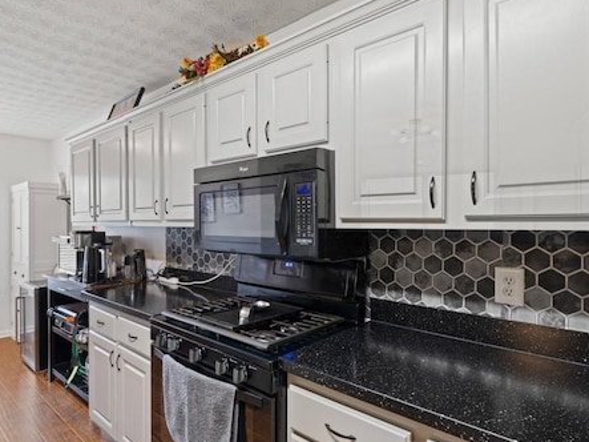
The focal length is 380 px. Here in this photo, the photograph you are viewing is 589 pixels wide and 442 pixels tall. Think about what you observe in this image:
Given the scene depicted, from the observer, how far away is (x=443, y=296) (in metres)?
1.53

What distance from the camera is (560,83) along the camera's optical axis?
3.54 feet

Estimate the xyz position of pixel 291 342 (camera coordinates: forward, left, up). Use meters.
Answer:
(1.35, 0.02, -0.44)

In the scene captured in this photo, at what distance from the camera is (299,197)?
1489mm

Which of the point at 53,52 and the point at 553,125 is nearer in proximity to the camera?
the point at 553,125

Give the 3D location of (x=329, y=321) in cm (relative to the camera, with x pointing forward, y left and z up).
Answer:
(157, -13, -41)

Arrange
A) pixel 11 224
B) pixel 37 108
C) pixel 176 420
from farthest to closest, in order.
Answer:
pixel 11 224, pixel 37 108, pixel 176 420

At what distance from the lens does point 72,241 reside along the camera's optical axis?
124 inches

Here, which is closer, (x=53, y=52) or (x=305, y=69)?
(x=305, y=69)

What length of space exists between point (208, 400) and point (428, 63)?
4.58 ft

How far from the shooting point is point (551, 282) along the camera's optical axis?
1332mm

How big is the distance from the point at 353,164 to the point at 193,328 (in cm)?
91

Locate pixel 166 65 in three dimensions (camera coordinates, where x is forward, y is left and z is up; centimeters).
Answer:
(264, 92, 110)

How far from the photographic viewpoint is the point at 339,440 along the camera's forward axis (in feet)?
3.58

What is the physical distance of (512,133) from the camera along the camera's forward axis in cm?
114

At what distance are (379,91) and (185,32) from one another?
1407mm

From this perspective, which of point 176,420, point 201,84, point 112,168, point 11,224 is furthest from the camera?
point 11,224

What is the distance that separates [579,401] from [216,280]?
1817mm

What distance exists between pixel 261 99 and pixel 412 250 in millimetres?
934

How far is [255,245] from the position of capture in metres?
1.66

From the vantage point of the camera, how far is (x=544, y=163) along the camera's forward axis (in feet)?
3.59

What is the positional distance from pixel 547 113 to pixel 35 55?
2803 millimetres

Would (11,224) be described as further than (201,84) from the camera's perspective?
Yes
